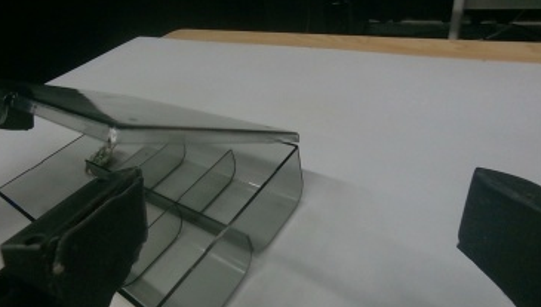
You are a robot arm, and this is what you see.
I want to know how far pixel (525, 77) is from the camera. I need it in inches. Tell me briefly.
Seen from the camera, pixel (525, 77) lies at a depth of 11.5in.
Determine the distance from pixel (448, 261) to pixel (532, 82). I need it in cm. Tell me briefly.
Measured point to point, pixel (448, 261) and pixel (532, 82) are 21.4cm apart.
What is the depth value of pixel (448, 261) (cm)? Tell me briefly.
From the lens, pixel (448, 261) is about 17.3cm away.
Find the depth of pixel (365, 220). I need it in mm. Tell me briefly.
From where the picture was taken, pixel (365, 220) is about 203mm away.
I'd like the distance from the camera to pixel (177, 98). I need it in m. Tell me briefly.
Relative to the camera, pixel (177, 98) sits at a depth of 0.391m.
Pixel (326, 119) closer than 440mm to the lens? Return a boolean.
True
